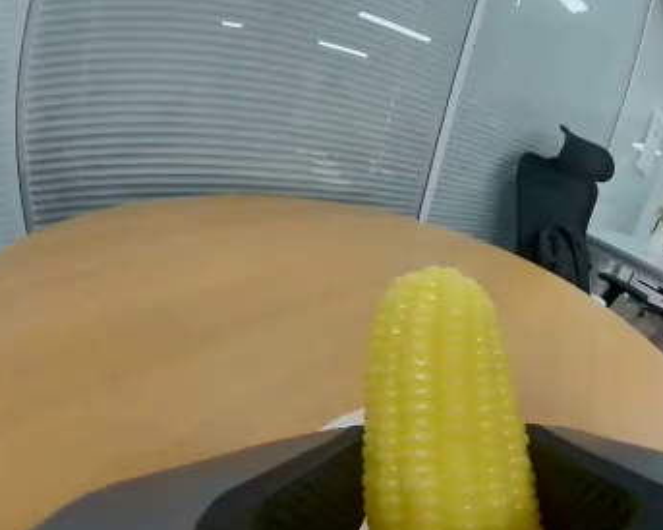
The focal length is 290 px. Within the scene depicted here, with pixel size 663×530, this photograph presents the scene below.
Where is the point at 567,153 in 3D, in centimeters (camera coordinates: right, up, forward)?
(80.5, 43.6, 78.5)

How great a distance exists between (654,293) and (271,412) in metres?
2.924

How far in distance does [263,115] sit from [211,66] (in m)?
0.161

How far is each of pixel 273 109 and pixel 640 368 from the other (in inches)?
34.23

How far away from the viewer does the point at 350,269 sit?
431 mm

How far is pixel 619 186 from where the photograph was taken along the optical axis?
1.224m

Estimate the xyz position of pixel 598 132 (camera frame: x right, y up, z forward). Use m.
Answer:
(1.240, 0.720, 0.976)

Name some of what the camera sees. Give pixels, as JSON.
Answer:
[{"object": "corn cob", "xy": [447, 513]}]

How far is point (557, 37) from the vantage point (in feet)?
2.364

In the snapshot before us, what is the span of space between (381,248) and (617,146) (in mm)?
1689

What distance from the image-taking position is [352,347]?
27.6 centimetres

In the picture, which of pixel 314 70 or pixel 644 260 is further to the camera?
pixel 644 260

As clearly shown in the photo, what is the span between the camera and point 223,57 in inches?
24.04

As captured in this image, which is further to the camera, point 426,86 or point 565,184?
point 565,184

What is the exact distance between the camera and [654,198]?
1.498 meters

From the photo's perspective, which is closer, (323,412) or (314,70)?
(323,412)

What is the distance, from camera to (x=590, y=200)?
3.099 feet

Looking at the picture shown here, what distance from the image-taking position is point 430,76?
0.730 m
